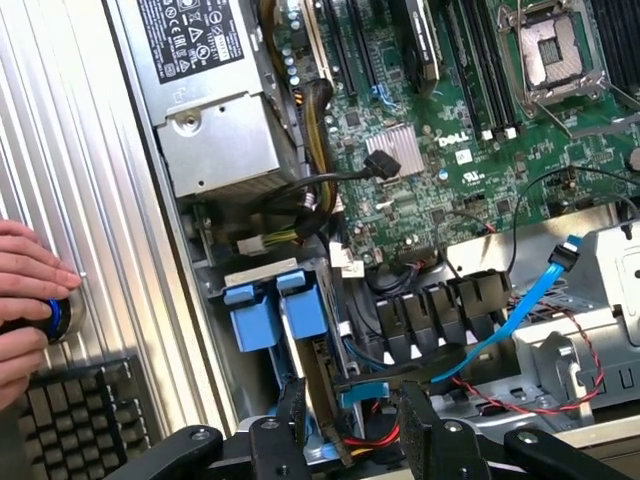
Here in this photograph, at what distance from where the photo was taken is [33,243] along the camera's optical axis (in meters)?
0.375

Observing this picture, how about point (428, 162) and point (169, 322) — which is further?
point (169, 322)

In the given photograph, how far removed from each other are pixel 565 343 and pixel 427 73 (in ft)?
0.675

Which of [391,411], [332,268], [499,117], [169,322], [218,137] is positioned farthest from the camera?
[169,322]

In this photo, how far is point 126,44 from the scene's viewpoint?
22.0cm

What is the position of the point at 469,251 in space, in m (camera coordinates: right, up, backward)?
(0.144, -0.007, -0.377)

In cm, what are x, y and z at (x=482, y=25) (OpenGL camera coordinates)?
(14.5, 19.4, -34.5)

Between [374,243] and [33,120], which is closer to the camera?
[374,243]

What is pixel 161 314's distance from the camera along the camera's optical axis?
0.405 meters

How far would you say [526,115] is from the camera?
352 mm

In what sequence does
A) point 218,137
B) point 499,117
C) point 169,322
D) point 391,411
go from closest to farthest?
1. point 218,137
2. point 391,411
3. point 499,117
4. point 169,322

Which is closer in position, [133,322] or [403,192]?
[403,192]

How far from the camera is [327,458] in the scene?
0.237m

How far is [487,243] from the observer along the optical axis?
1.236 ft

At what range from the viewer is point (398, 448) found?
0.810 ft

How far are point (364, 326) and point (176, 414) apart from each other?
219 mm

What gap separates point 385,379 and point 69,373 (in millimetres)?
350

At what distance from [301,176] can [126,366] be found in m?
0.253

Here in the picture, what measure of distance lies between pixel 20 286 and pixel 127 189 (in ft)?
0.424

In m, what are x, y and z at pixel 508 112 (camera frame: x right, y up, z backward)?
(0.168, 0.117, -0.347)

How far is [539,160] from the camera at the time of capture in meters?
0.354

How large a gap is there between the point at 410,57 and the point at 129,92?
212 millimetres

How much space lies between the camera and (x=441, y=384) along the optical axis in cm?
27.7
